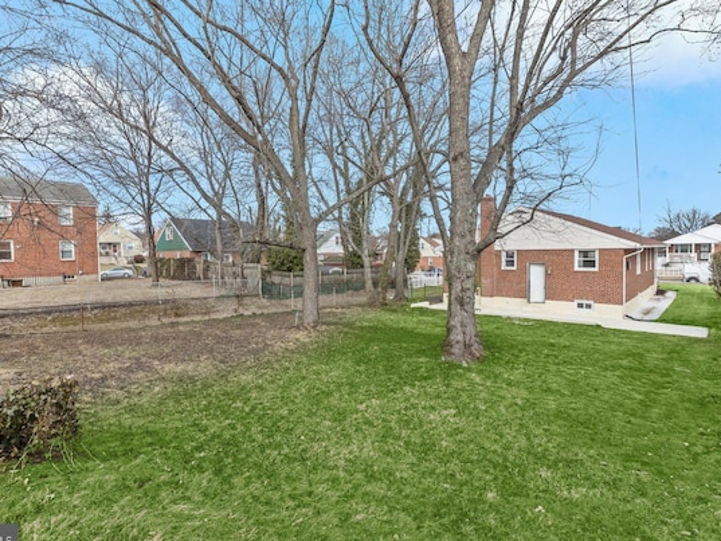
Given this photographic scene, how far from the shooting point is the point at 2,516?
282cm

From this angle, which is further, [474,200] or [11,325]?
[11,325]

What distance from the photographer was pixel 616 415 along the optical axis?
5.13 m

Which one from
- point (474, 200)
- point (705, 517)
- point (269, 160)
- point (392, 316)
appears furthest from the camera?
point (392, 316)

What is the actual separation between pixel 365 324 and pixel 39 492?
9.09 metres

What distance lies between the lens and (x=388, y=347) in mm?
8555

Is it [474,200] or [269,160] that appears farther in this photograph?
[269,160]

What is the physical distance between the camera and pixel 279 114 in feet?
45.5

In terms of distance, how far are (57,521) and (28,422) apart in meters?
1.29

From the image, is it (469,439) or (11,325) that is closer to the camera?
(469,439)

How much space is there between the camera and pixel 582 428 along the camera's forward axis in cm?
468

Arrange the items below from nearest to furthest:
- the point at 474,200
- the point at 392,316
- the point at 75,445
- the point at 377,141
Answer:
the point at 75,445, the point at 474,200, the point at 392,316, the point at 377,141

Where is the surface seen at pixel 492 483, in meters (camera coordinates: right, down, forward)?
(1.18, 1.91, 3.51)

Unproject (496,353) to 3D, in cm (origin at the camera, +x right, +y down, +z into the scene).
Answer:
(273, 167, 788)

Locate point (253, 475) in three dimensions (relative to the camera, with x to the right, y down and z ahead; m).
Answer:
(-0.98, 1.87, 3.53)

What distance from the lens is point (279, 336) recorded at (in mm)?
9388

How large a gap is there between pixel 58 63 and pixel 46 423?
4.98m

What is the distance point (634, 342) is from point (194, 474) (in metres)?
10.3

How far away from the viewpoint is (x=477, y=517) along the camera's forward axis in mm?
3021

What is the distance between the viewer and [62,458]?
3.61 metres

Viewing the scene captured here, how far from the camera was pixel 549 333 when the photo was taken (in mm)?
10722

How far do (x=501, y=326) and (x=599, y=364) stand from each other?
423 cm

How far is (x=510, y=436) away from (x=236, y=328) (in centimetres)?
800
